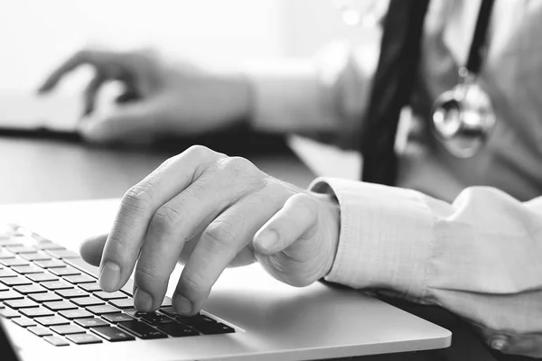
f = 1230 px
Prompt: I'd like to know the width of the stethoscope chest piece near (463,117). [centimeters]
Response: About 4.8 cm.

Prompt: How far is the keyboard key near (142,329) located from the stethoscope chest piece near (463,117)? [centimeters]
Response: About 45.0 cm.

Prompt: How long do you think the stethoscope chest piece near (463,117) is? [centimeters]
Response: About 6.9 cm.

